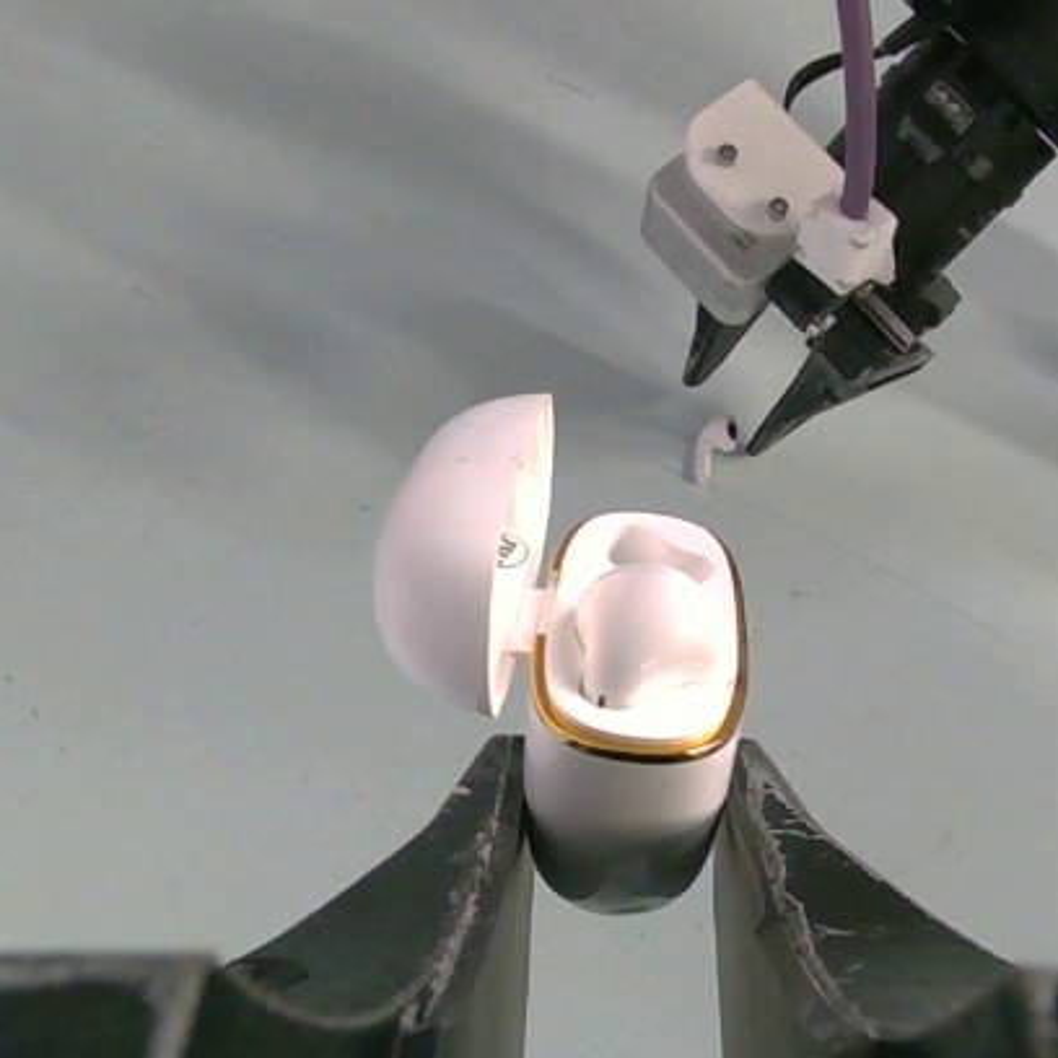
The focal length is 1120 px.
Question: Looking at the small white earbud, how wide is it (inches)? Answer in JSON.
Answer: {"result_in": 0.5}

Question: I need the actual distance from the small white earbud at (644, 608) to the white charging case at (491, 608), not the on-screen one. Use inches. Answer in JSON.
Answer: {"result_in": 0.6}

